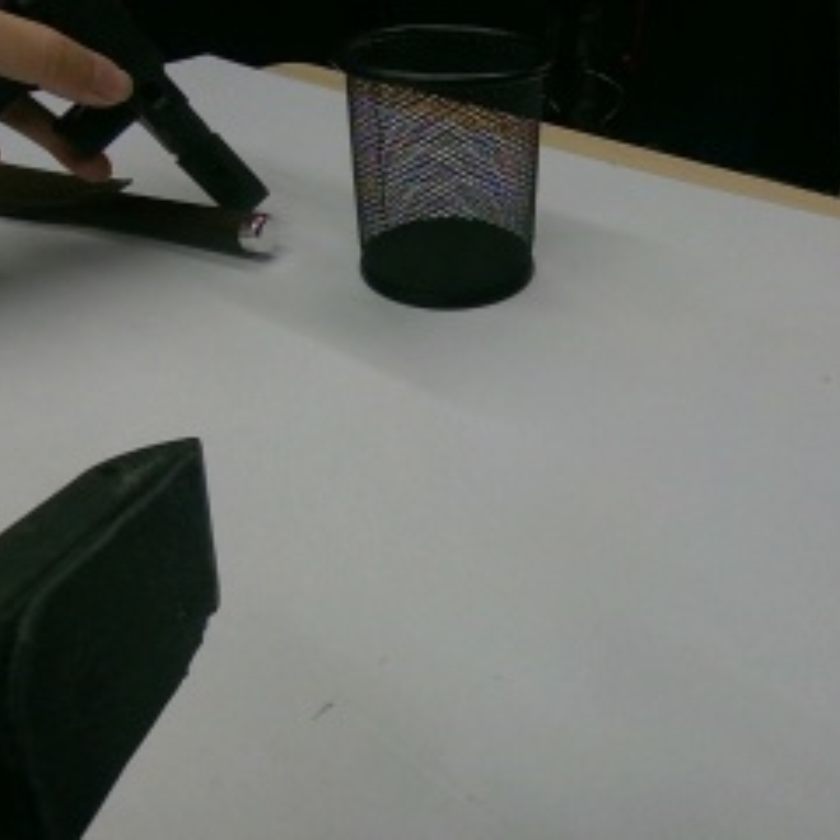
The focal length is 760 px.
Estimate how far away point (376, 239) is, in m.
0.33
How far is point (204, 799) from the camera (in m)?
0.17
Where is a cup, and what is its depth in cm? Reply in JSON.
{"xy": [446, 82], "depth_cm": 27.4}
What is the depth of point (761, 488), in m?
0.25
